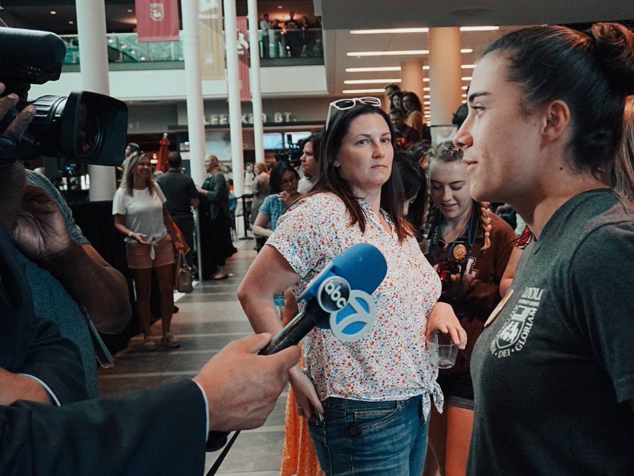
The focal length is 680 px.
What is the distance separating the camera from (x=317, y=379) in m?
2.17

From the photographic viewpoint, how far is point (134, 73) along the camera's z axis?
25.7 meters

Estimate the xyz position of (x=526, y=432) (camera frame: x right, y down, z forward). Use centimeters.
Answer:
(38, 35, 123)

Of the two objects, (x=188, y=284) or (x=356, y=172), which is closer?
(x=356, y=172)

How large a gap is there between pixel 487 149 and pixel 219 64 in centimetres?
1431

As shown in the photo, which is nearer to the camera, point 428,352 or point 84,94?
point 84,94

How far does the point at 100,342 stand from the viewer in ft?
6.05

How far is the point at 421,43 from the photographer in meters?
13.7

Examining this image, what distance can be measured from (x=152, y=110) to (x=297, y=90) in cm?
702

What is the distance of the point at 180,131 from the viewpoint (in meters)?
27.6

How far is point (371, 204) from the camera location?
238cm

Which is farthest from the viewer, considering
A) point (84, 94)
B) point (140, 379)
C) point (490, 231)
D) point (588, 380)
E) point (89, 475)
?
point (140, 379)

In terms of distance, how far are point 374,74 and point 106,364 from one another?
1807cm

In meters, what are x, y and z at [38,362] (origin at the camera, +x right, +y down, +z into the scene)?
(-0.46, 0.20, 1.12)

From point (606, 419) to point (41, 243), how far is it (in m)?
1.25

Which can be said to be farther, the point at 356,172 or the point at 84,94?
the point at 356,172

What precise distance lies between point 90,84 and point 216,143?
21.7 m

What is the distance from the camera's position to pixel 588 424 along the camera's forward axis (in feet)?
3.84

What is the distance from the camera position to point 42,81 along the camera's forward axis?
143 cm

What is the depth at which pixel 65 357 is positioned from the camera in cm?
120

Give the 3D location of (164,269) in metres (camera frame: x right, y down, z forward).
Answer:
(-1.48, 0.30, 6.57)

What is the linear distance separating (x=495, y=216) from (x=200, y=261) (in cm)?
810

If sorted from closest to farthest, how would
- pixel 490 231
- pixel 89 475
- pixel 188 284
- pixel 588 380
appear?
pixel 89 475 < pixel 588 380 < pixel 490 231 < pixel 188 284
